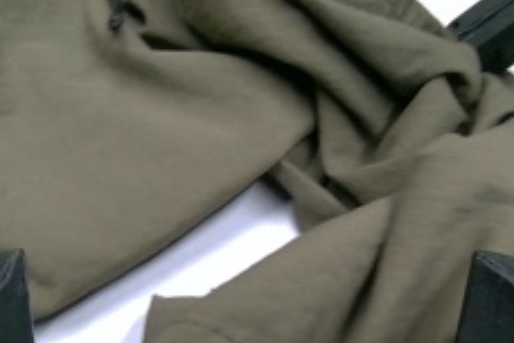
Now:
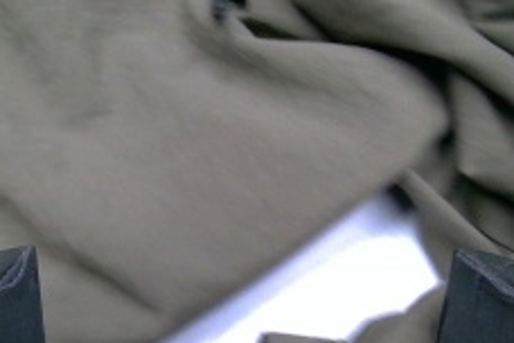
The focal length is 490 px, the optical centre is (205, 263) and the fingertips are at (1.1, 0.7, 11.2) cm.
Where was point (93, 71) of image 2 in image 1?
out of view
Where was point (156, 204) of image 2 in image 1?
[53, 192]
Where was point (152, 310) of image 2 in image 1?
[46, 285]
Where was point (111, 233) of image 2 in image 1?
[8, 218]
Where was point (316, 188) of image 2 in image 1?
[198, 176]
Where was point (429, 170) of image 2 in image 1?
[302, 160]
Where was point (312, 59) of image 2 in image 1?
[198, 68]
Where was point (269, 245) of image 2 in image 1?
[155, 226]
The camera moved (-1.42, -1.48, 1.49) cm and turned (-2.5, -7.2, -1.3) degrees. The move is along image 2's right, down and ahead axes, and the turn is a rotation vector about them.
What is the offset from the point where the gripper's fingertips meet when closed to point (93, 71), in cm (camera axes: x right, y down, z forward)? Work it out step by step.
Match in image 1: out of view, so can't triangulate
Estimated depth ≈ 17.0 cm
Right of the camera = (x - centre x) × depth / focal length = (93 - 205) × 17.0 / 490 = -3.9 cm
Down from the camera = (y - centre y) × depth / focal length = (71 - 263) × 17.0 / 490 = -6.7 cm
Offset = (right, down, depth) - fingertips = (-3.9, -6.7, 17.0) - (1.1, 0.7, 11.2) = (-5.0, -7.4, 5.8) cm
Would the fingertips close on that exact spot? no
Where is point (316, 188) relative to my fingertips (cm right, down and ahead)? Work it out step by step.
Match in image 1: (198, 176)
Lens distortion: small
With the camera's turn undone = (198, 176) rotated by (2.5, 7.2, 1.3) degrees = (262, 154)
Parallax in x = 262 - 316 = -54 px
Pixels from centre = 262 - 205 = 57 px
Depth = (focal length × move right - pixels from centre × move ahead) / parallax = (490 × (-1.42) - 57 × 1.49) / (-54) = (-695.8 - 84.93) / (-54) = -780.73 / (-54) = 14.5 cm
Right of the camera = (x - centre x) × depth / focal length = (316 - 205) × 14.5 / 490 = 3.3 cm
Down from the camera = (y - centre y) × depth / focal length = (188 - 263) × 14.5 / 490 = -2.2 cm
Offset = (right, down, depth) - fingertips = (3.3, -2.2, 14.5) - (1.1, 0.7, 11.2) = (2.2, -2.9, 3.3) cm
Would the fingertips close on that exact spot? no
